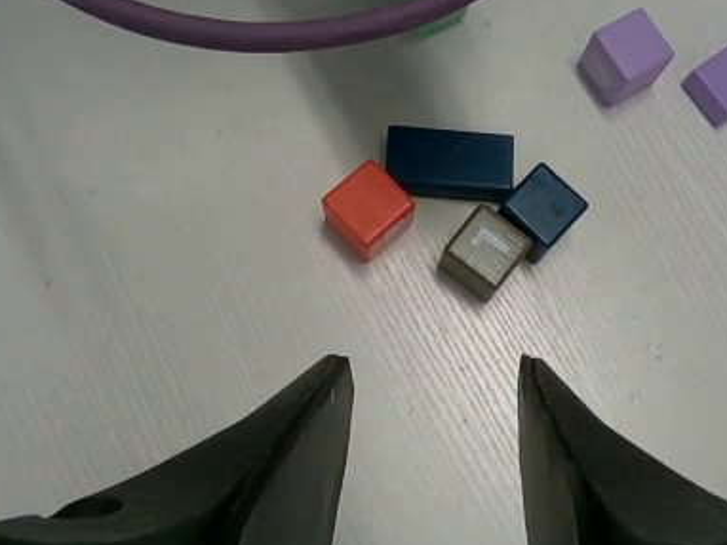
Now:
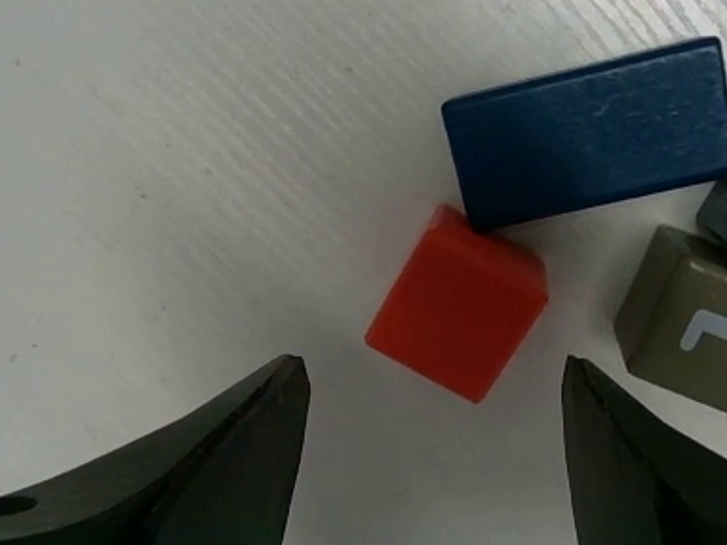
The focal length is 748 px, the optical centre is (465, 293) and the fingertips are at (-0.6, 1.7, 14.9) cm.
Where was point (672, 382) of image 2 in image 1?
[464, 256]
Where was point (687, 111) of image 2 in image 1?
[495, 160]
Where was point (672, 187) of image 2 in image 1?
[482, 190]
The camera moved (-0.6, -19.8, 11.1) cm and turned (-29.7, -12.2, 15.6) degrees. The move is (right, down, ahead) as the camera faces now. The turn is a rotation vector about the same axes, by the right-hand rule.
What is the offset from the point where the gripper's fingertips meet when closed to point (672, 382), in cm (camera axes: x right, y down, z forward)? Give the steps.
In image 1: (464, 256)
Lens distortion: small
Corrected for the turn = (464, 256) rotated by (29.7, 12.2, -15.6) degrees = (569, -209)
Disparity in y = -209 - 382 = -591 px
Pixels from centre = -209 - 293 = -502 px
Depth = (focal length * move down - pixels from centre * move ahead) / disparity = (748 * (-19.8) - (-502) * 11.1) / (-591) = (-14810.4 - (-5572.2)) / (-591) = -9238.2 / (-591) = 15.6 cm
Right of the camera = (x - centre x) * depth / focal length = (672 - 465) * 15.6 / 748 = 4.3 cm
Down from the camera = (y - centre y) * depth / focal length = (382 - 293) * 15.6 / 748 = 1.9 cm
Offset = (right, down, depth) - fingertips = (4.3, 1.9, 15.6) - (-0.6, 1.7, 14.9) = (4.9, 0.2, 0.7) cm
Would the fingertips close on that exact spot? maybe
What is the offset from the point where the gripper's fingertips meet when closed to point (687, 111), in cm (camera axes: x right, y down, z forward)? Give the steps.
In image 1: (495, 160)
Lens distortion: small
Corrected for the turn = (495, 160) rotated by (29.7, 12.2, -15.6) degrees = (578, -370)
Disparity in y = -370 - 111 = -481 px
Pixels from centre = -370 - 293 = -663 px
Depth = (focal length * move down - pixels from centre * move ahead) / disparity = (748 * (-19.8) - (-663) * 11.1) / (-481) = (-14810.4 - (-7359.3)) / (-481) = -7451.1 / (-481) = 15.5 cm
Right of the camera = (x - centre x) * depth / focal length = (687 - 465) * 15.5 / 748 = 4.6 cm
Down from the camera = (y - centre y) * depth / focal length = (111 - 293) * 15.5 / 748 = -3.8 cm
Offset = (right, down, depth) - fingertips = (4.6, -3.8, 15.5) - (-0.6, 1.7, 14.9) = (5.2, -5.5, 0.6) cm
Would the fingertips close on that exact spot? no
